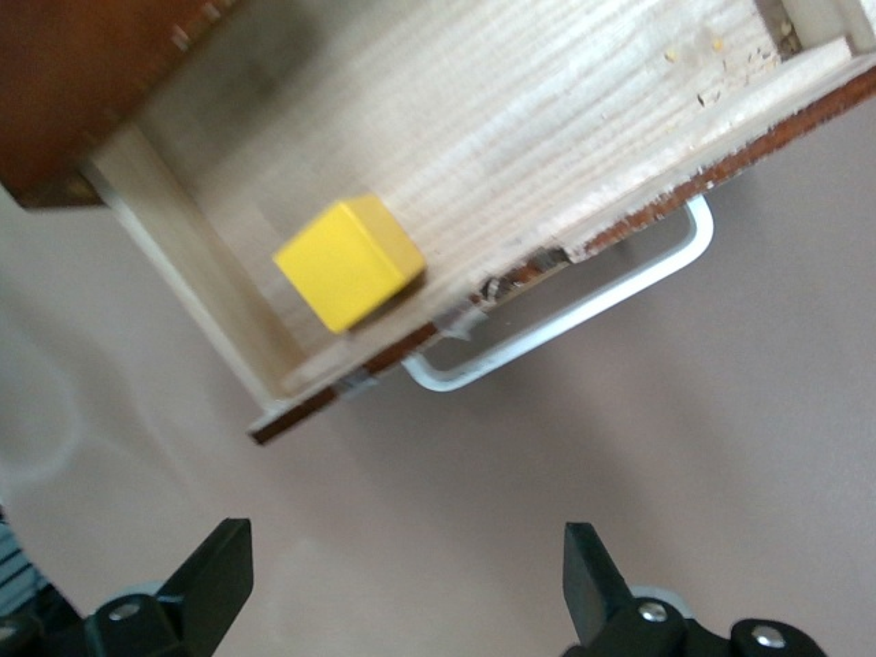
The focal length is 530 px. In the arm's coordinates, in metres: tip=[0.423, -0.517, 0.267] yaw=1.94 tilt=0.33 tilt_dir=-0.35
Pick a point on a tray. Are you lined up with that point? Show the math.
Tray: pixel (548, 123)
Going straight down, the gripper lands at: (475, 373)
Error right in the image ≈ 0.031 m
Error up in the image ≈ 0.125 m
Image right, in the arm's axes = (cos(yaw), sin(yaw)) = (cos(1.94), sin(1.94)) = (-0.361, 0.933)
Image up, in the arm's axes = (-sin(yaw), cos(yaw)) = (-0.933, -0.361)
Move = error right × image right + error up × image up = 0.031 × (-0.361, 0.933) + 0.125 × (-0.933, -0.361) = (-0.128, -0.016) m
Target = tip + move = (0.423, -0.517) + (-0.128, -0.016) = (0.295, -0.533) m
Length of the move = √((-0.128)² + (-0.016)²) = 0.129 m
Lined up (within 0.02 m)? 0.129 ≥ 0.02, so no
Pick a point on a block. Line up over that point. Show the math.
Block: pixel (348, 260)
Going straight down, the gripper lands at: (475, 373)
Error right in the image ≈ -0.059 m
Error up in the image ≈ 0.064 m
Image right, in the arm's axes = (cos(yaw), sin(yaw)) = (cos(1.94), sin(1.94)) = (-0.361, 0.933)
Image up, in the arm's axes = (-sin(yaw), cos(yaw)) = (-0.933, -0.361)
Move = error right × image right + error up × image up = -0.059 × (-0.361, 0.933) + 0.064 × (-0.933, -0.361) = (-0.038, -0.078) m
Target = tip + move = (0.423, -0.517) + (-0.038, -0.078) = (0.385, -0.595) m
Length of the move = √((-0.038)² + (-0.078)²) = 0.087 m
Lined up before the move (within 0.02 m)? 0.087 ≥ 0.02, so no
